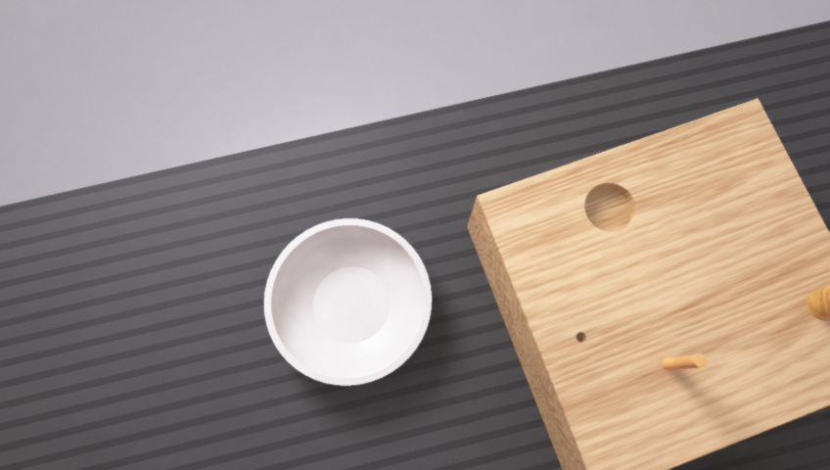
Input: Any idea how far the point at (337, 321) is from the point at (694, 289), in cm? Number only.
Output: 20
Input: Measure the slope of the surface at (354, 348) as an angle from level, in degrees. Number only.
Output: 22
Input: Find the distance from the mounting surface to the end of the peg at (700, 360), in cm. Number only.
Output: 4
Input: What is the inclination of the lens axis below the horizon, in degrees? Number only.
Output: 76
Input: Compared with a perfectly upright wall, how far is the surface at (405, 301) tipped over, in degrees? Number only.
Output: 61
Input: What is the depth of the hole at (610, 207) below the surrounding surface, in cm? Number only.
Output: 1
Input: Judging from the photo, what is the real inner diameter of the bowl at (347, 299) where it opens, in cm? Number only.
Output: 9
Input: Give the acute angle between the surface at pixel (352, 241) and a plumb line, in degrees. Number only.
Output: 51
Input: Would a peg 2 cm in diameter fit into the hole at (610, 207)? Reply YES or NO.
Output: YES.
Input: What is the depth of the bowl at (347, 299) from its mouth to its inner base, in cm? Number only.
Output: 2
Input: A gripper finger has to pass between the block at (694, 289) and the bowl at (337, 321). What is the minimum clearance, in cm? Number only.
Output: 4
